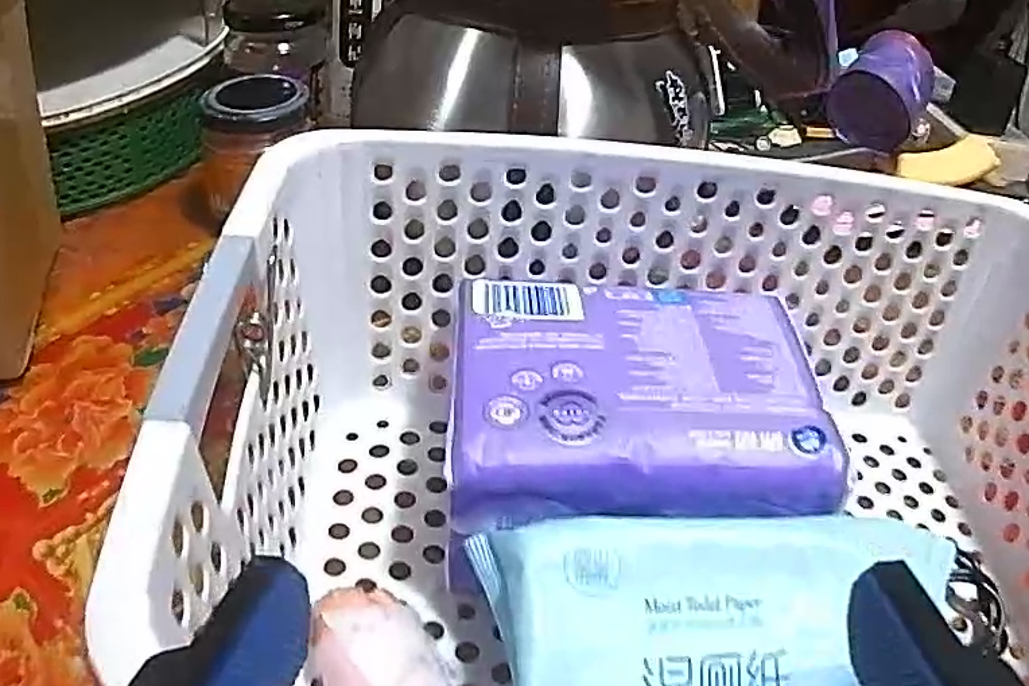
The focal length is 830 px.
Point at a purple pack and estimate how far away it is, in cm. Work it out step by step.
Location: (587, 396)
Edge pixels: (452, 408), (821, 400)
Span in pixels = √((821 − 452)² + (408 − 400)²) = 369 px
True span ≈ 11.5 cm
Distance from the camera = focal length × true span ÷ span in pixels = 830 × 11.5 ÷ 369 = 25.9 cm
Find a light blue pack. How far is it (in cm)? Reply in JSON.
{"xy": [640, 627], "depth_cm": 20.8}
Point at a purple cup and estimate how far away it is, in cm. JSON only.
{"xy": [880, 99], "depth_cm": 51.9}
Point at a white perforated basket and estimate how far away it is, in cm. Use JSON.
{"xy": [947, 317], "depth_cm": 33.3}
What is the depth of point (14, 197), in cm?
30.2
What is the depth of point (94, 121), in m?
0.388
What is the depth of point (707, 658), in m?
0.206
